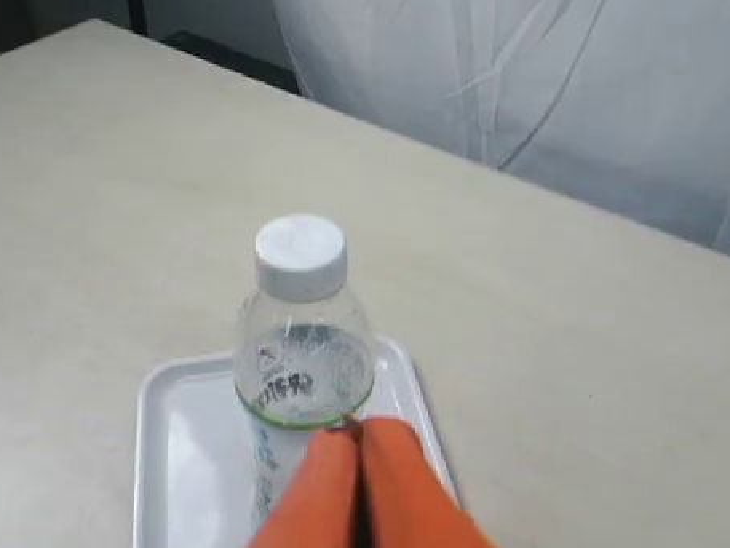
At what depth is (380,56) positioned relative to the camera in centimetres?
86.8

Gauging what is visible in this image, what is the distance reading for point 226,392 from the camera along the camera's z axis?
0.561 meters

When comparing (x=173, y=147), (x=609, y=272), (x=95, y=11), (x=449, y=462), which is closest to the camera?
(x=449, y=462)

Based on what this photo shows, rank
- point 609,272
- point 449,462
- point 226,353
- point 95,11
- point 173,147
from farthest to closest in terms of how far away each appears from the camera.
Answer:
point 95,11 > point 173,147 > point 609,272 > point 226,353 > point 449,462

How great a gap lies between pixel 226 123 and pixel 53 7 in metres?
1.254

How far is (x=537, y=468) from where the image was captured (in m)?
0.517

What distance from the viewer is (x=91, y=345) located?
0.603m

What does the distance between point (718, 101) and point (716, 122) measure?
0.019 metres

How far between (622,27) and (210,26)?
2.338ft

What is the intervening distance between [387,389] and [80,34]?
0.734 meters

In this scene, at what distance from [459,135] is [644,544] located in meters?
0.498

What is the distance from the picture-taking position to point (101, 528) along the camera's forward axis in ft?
1.587

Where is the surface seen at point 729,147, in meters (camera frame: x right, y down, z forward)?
(0.312, -0.108, 0.682)

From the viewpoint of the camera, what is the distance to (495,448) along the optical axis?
0.529 metres

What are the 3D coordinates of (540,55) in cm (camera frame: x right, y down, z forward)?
(16.6, -20.7, 74.7)

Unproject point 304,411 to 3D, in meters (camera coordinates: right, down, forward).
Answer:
(-0.027, 0.061, 0.348)

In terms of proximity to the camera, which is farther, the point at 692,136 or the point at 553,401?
the point at 692,136

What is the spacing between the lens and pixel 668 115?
70.1 centimetres

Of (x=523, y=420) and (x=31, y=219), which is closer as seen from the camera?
(x=523, y=420)

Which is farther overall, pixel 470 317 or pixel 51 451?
pixel 470 317

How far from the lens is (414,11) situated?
80.9 centimetres

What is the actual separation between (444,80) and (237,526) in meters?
0.527

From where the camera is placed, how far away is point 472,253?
686mm
